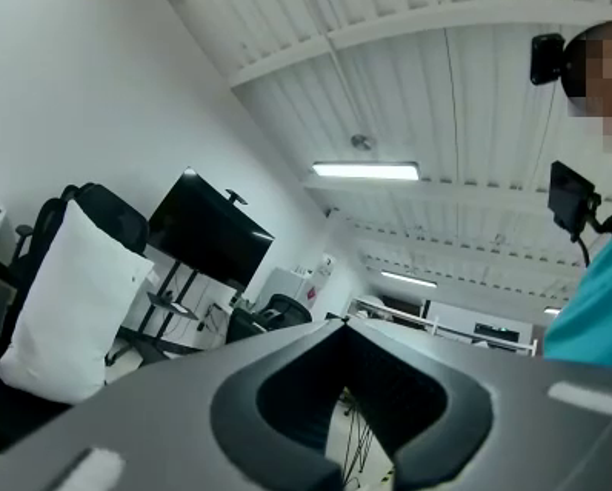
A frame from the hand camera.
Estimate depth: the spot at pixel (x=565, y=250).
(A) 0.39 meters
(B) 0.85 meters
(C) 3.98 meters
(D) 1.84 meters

(D)

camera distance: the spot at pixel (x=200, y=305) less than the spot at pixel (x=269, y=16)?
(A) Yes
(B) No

(B)

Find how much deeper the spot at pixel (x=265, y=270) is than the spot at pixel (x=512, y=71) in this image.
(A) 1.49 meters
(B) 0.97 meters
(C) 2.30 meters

(C)

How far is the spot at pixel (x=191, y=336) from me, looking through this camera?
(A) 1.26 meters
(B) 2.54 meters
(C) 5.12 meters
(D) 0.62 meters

(B)

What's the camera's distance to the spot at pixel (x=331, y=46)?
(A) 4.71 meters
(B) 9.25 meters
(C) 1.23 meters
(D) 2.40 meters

(C)

